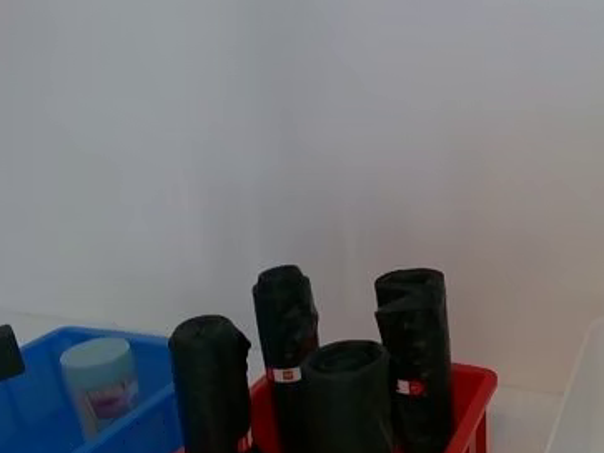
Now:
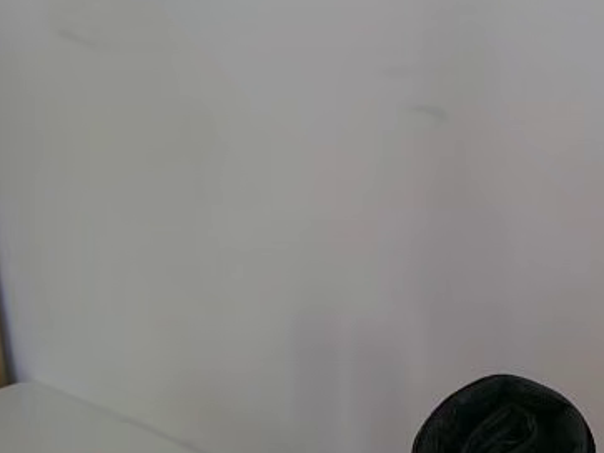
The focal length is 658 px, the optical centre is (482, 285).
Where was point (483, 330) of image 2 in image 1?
[362, 168]
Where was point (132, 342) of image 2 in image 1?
[40, 242]
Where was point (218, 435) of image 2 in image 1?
[142, 309]
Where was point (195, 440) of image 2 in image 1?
[120, 319]
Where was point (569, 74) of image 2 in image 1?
out of view
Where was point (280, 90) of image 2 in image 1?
out of view
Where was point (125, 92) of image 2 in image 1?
out of view
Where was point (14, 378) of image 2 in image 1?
out of view
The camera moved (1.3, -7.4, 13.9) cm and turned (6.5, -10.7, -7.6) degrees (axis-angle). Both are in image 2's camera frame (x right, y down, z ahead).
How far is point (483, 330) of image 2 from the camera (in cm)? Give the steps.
Match in image 1: (362, 168)
Lens distortion: small
Without the rotation = (362, 168) rotated by (-6.5, 10.7, 7.6) degrees = (498, 239)
Shift in y = 239 - 330 = -91 px
Pixels from centre = 239 - 285 = -46 px
Depth = (focal length * move down - pixels from centre * move ahead) / shift = (658 * (-7.4) - (-46) * 13.9) / (-91) = (-4869.2 - (-639.4)) / (-91) = -4229.8 / (-91) = 46.5 cm
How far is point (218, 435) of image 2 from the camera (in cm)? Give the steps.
Match in image 1: (142, 309)
Lens distortion: small
Without the rotation = (142, 309) rotated by (-6.5, 10.7, 7.6) degrees = (279, 345)
Shift in y = 345 - 435 = -90 px
Pixels from centre = 345 - 285 = 60 px
Depth = (focal length * move down - pixels from centre * move ahead) / shift = (658 * (-7.4) - 60 * 13.9) / (-90) = (-4869.2 - 834) / (-90) = -5703.2 / (-90) = 63.4 cm
